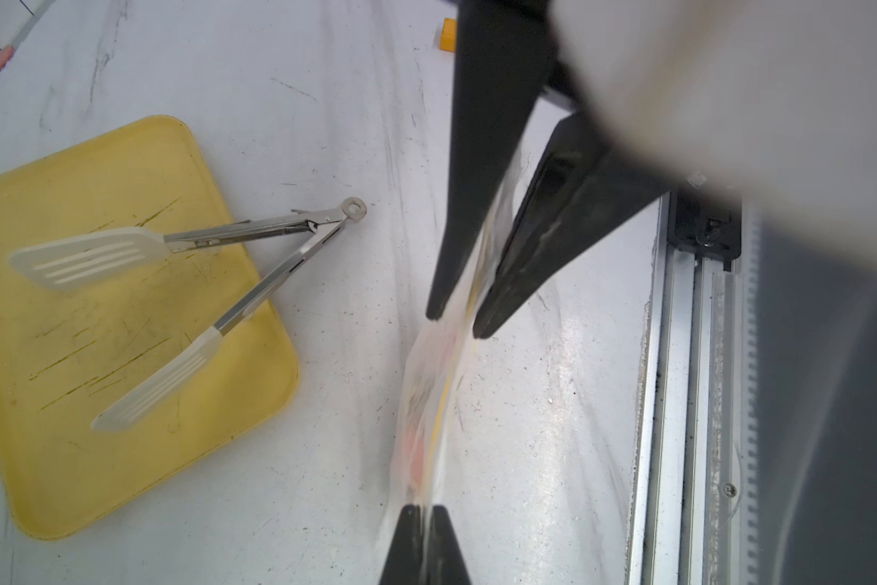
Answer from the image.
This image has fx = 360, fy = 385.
my fingertips and the yellow tray at (61, 349): how far apart? A rough figure will do. -> 35 centimeters.
